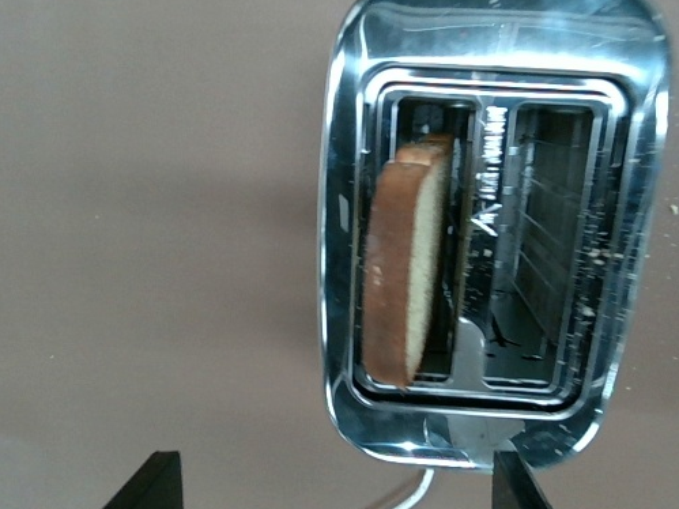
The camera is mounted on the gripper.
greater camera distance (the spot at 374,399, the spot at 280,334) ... The spot at 280,334.
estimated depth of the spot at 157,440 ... 51.5 cm.
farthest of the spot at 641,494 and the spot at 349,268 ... The spot at 641,494.
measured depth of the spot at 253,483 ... 51.5 cm.
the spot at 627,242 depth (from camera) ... 23.3 cm.
